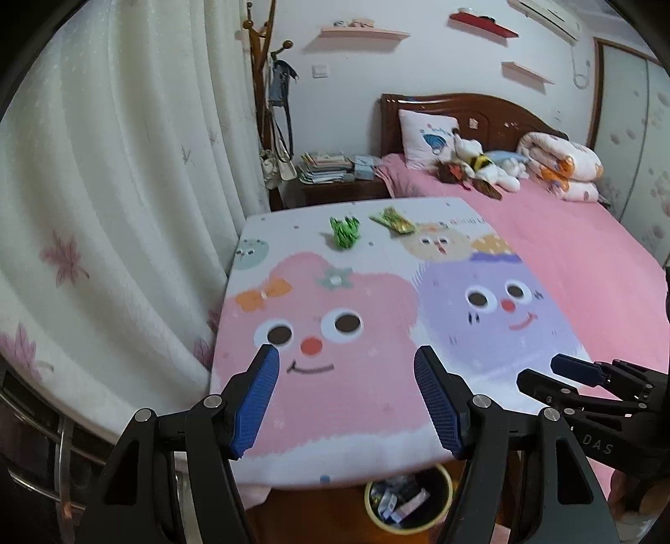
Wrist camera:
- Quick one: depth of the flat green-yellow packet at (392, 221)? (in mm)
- It's 628 mm away.
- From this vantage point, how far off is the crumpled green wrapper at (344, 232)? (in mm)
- Close to 567 mm.
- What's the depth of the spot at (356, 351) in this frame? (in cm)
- I'd say 39.2 cm.
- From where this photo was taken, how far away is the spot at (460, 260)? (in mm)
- It's about 533 mm away.
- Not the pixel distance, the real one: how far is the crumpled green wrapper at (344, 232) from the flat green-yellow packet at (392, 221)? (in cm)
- Roughly 14.1 cm in a straight line.
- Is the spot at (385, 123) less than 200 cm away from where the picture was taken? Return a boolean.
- True
